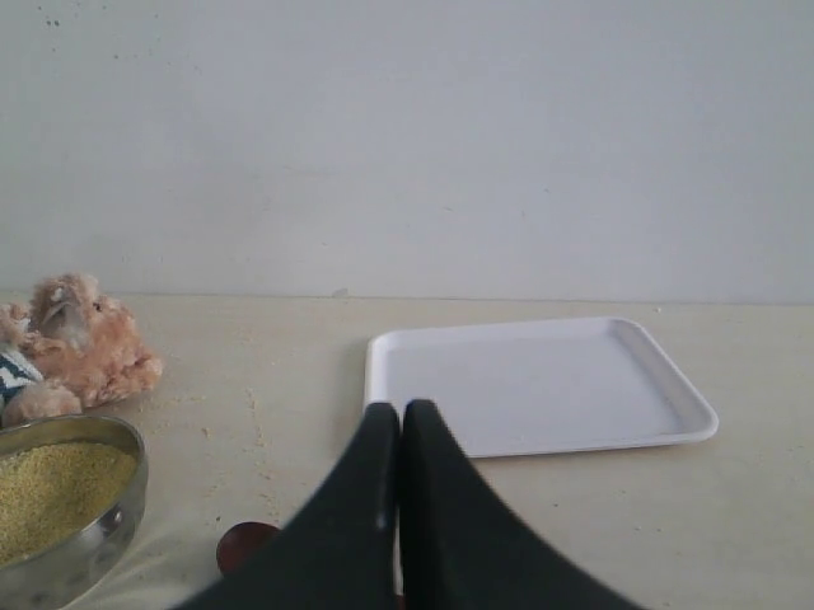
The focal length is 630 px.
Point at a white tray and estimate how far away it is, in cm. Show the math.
Pixel: (578, 384)
Edge pixels: (365, 399), (686, 377)
Size in pixels = sqrt((686 - 365)^2 + (399 - 377)^2) = 322 px
Actual size ≈ 26.4 cm
Depth = focal length * actual size / size in pixels = 630 * 26.4 / 322 = 51.7 cm
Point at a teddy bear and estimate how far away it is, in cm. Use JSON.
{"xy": [74, 355], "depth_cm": 52.0}
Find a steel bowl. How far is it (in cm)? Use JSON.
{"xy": [48, 578], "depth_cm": 31.9}
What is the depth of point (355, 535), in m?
0.073
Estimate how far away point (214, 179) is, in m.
0.704
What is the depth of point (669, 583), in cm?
35.1
